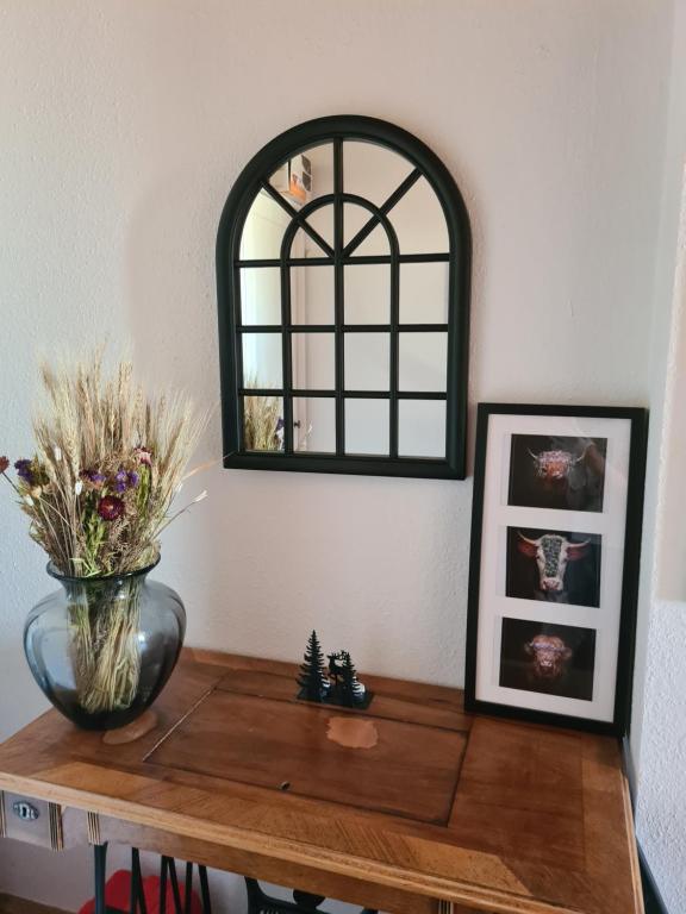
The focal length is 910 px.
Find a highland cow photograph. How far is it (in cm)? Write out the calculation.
Pixel: (548, 658)
Edges: (500, 645), (592, 670)
Apparent span = √((592 − 500)² + (670 − 645)²) = 95 px
Actual span ≈ 15.1 cm
Depth = focal length × actual span / apparent span = 910 × 15.1 / 95 = 144.6 cm
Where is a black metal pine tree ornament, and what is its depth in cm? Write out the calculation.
Pixel: (312, 671)
Edges: (311, 700), (313, 630)
Apparent span = √((313 − 311)² + (700 − 630)²) = 70 px
Actual span ≈ 11.8 cm
Depth = focal length × actual span / apparent span = 910 × 11.8 / 70 = 153.4 cm
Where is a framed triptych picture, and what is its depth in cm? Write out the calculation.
Pixel: (555, 563)
Edges: (548, 722), (560, 408)
Apparent span = √((560 − 548)² + (722 − 408)²) = 314 px
Actual span ≈ 49.4 cm
Depth = focal length × actual span / apparent span = 910 × 49.4 / 314 = 143.2 cm
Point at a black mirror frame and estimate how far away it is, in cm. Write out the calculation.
Pixel: (456, 298)
Edges: (335, 116), (356, 473)
Apparent span = √((356 − 335)² + (473 − 116)²) = 358 px
Actual span ≈ 58.6 cm
Depth = focal length × actual span / apparent span = 910 × 58.6 / 358 = 149.0 cm
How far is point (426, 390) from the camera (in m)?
1.500
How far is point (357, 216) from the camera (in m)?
1.496
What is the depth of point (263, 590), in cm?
167.4
